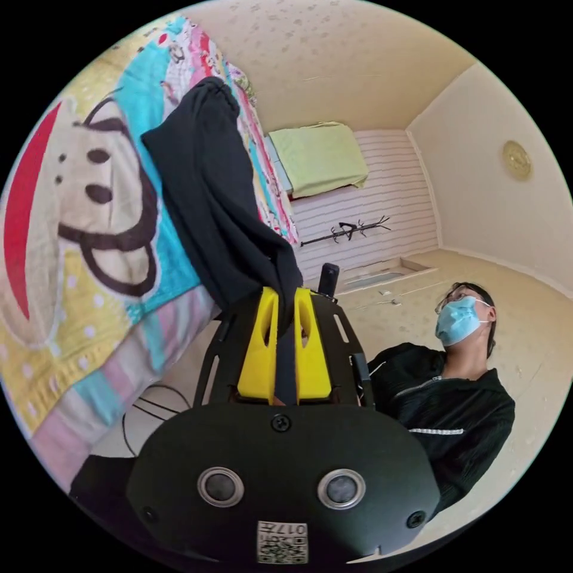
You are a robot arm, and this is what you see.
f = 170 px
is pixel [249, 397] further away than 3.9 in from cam no
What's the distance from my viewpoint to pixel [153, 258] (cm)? about 11.5 cm
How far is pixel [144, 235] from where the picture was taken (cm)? about 10.7 cm
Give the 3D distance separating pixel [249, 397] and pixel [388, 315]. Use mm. about 1375 mm
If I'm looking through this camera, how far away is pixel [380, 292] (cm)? about 156.5 cm
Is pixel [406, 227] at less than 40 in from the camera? no
